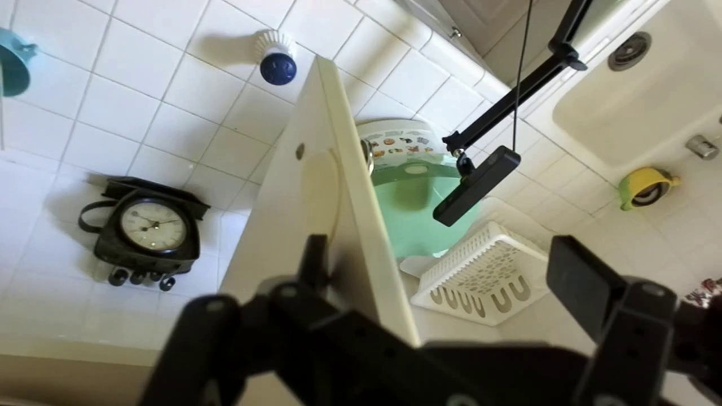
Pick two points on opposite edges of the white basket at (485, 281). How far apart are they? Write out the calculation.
Real span ≈ 35.0 cm
Edges: (440, 311), (535, 244)
Apparent span = sqrt((535 - 440)^2 + (311 - 244)^2) = 116 px
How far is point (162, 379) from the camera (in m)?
0.083
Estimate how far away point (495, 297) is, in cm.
146.5
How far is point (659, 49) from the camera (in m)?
1.018
